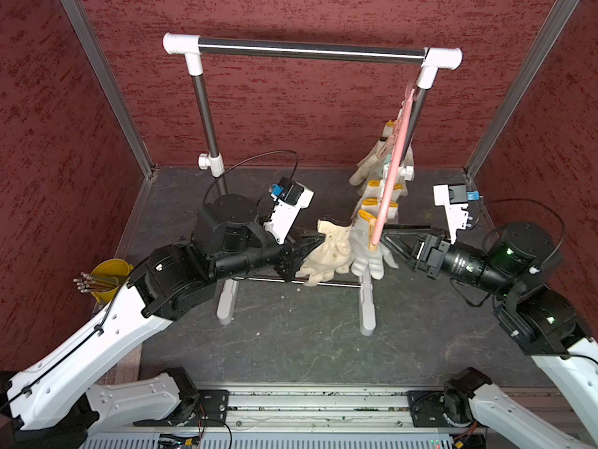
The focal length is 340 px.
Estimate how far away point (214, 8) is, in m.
0.836
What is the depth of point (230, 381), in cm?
79.5
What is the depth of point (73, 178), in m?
0.845
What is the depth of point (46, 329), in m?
0.769
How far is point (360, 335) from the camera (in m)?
0.859
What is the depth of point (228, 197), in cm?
43.6
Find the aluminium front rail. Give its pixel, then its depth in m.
(300, 409), 0.766 m
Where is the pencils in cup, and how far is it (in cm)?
(86, 283), 75.4 cm
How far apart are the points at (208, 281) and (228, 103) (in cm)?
75.1
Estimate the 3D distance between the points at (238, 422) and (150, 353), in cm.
27.1
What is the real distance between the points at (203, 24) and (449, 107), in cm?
76.0
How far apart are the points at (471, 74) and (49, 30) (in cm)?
108.9
